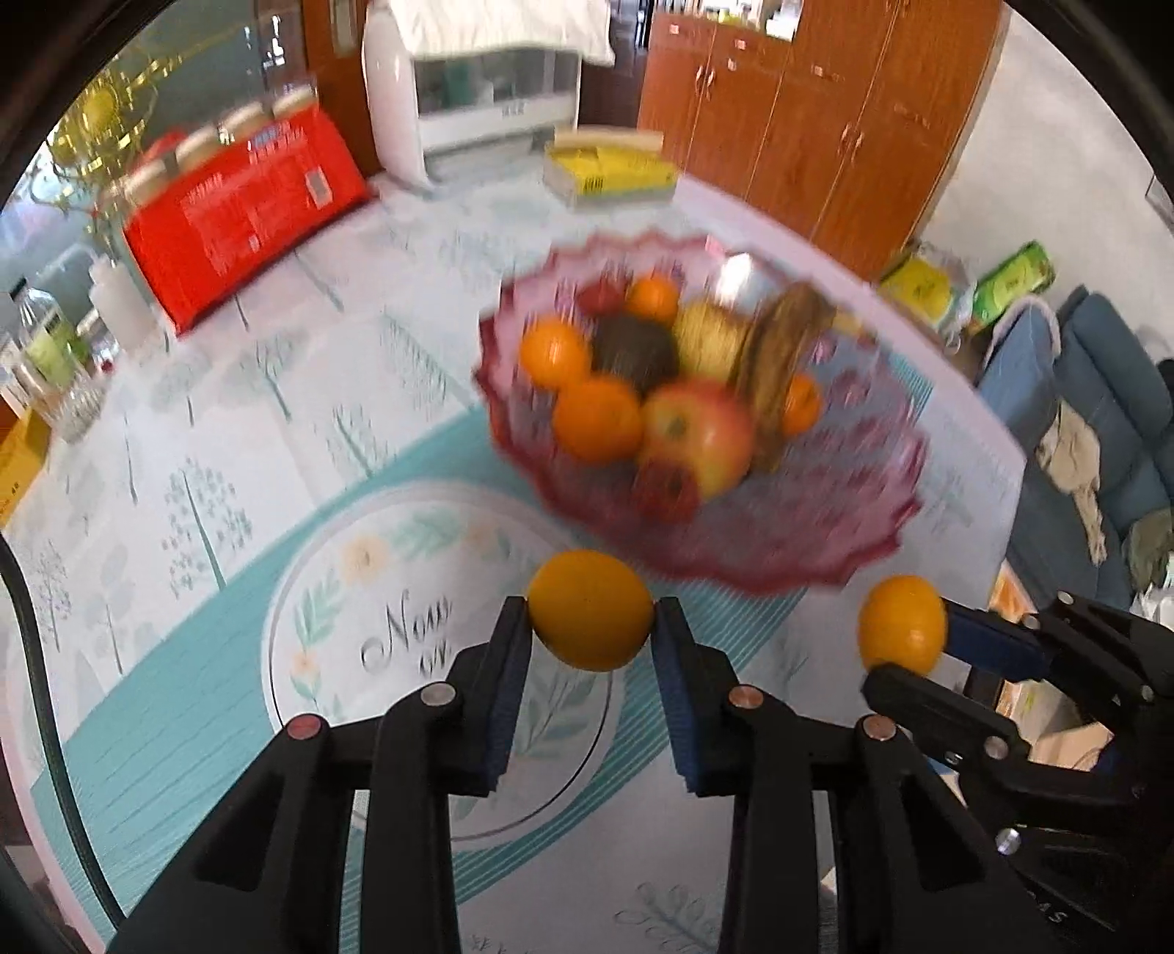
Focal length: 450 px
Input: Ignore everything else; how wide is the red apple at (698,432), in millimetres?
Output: 58
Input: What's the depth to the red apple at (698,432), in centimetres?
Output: 22.1
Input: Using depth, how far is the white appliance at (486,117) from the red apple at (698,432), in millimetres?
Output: 465
